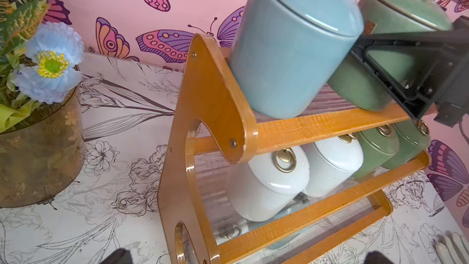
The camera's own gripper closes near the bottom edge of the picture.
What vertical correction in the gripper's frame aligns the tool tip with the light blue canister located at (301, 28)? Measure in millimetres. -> up by 75 mm
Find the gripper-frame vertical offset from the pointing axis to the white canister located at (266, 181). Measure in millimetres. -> down by 54 mm
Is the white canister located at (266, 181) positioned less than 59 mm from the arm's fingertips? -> no
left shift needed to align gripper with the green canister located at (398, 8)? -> no
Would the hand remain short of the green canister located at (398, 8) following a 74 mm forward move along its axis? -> yes
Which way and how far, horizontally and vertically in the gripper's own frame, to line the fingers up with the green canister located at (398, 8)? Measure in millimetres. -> right by 124 mm, then up by 83 mm
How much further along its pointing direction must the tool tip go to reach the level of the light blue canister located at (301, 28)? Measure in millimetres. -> 79 mm
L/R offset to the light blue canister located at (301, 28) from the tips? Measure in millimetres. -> right by 29 mm
